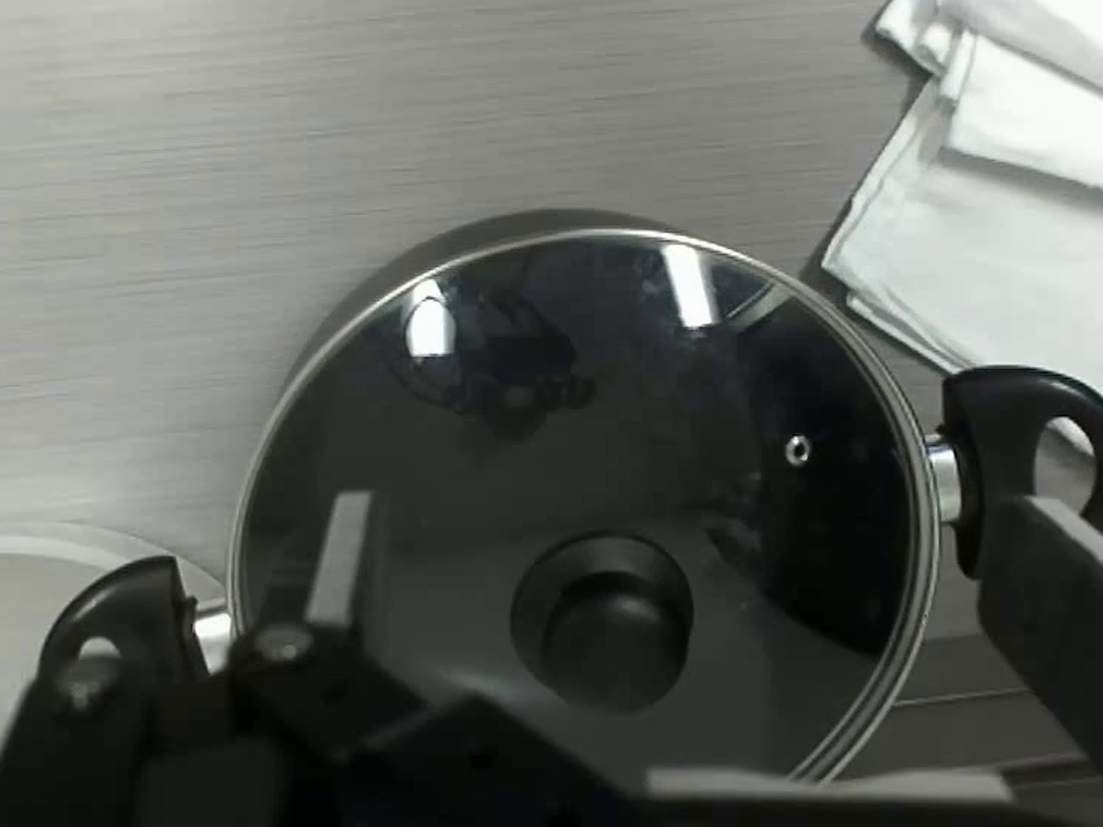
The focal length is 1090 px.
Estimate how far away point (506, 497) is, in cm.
36.2
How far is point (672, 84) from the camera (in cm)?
43.7
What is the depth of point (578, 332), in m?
0.349
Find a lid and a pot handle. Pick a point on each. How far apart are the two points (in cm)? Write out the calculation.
Lid: pixel (611, 414), depth ≈ 35.5 cm
Pot handle: pixel (1002, 399), depth ≈ 37.5 cm
Gap in the image plane ≈ 13.6 cm
Depth gap = 37.5 − 35.5 = 2.0 cm
Total distance = √(gap in the image plane² + depth gap²) = √(13.6² + 2.0²) = 13.7 cm
